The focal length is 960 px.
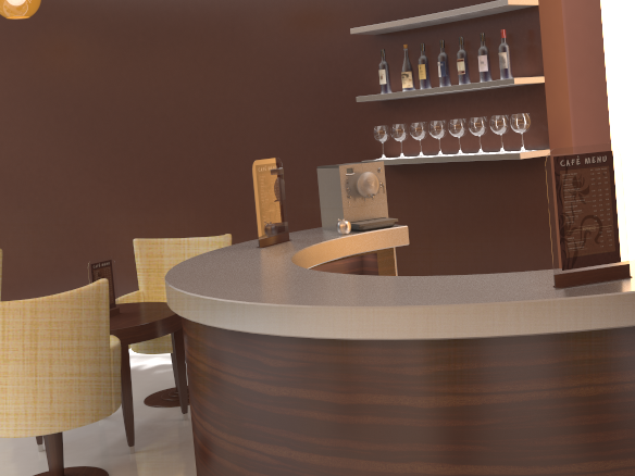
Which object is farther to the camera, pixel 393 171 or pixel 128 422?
pixel 393 171

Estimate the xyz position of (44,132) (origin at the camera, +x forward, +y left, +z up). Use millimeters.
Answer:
(7932, 2189, 859)

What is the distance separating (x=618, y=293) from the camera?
8.75ft

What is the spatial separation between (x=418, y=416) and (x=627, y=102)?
3.72 meters

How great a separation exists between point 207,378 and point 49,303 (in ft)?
4.19

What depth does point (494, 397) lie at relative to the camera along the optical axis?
2.80 metres

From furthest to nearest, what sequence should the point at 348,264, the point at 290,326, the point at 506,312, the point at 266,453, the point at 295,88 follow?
the point at 295,88
the point at 348,264
the point at 266,453
the point at 290,326
the point at 506,312

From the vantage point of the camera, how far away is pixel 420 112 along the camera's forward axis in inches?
245

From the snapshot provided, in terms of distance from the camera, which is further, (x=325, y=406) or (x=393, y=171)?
(x=393, y=171)

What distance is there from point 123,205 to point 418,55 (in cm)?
284

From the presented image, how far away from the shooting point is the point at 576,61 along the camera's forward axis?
6.53 meters

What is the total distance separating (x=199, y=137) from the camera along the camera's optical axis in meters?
7.38

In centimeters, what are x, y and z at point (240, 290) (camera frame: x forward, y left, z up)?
(338, 26, -18)

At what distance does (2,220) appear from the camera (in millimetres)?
8167

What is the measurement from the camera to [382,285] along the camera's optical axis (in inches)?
126

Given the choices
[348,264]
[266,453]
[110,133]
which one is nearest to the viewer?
[266,453]

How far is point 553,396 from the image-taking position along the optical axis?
109 inches

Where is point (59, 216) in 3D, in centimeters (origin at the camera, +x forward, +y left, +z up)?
(798, 207, 18)

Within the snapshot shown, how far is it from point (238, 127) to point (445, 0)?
198 centimetres

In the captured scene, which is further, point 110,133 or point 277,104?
point 110,133

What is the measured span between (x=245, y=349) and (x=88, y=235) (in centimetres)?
493

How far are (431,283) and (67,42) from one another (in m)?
5.44

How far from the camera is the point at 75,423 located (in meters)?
4.65
